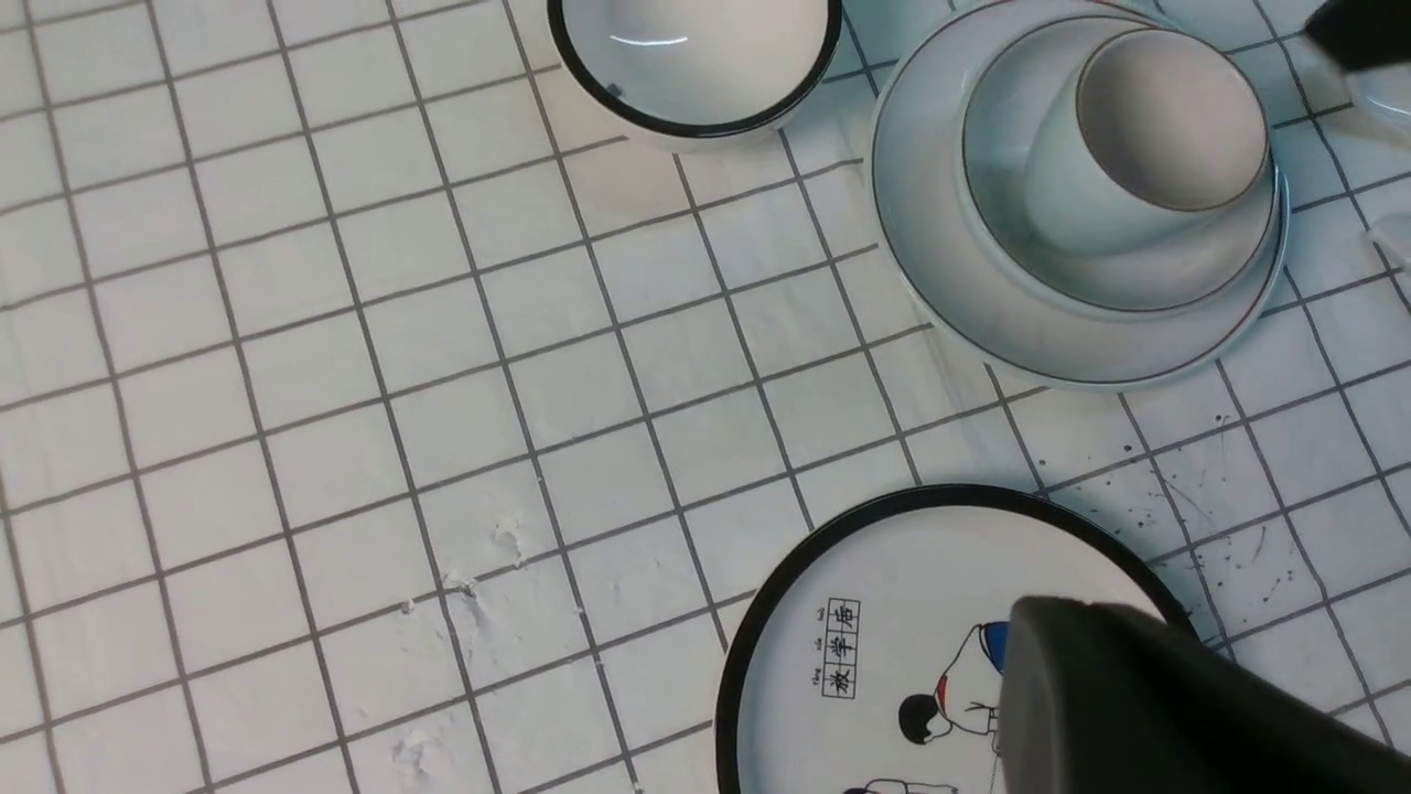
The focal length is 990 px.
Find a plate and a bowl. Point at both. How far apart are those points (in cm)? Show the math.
Plate: at (864, 660), depth: about 38.0 cm
Bowl: at (698, 70), depth: about 41.3 cm
Offset across the image: about 24.5 cm
Depth offset = 41.3 - 38.0 = 3.3 cm
Distance = sqrt(offset across the image^2 + depth offset^2) = sqrt(24.5^2 + 3.3^2) = 24.7 cm
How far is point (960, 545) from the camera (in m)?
0.391
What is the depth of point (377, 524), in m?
0.381
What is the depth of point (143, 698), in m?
0.360
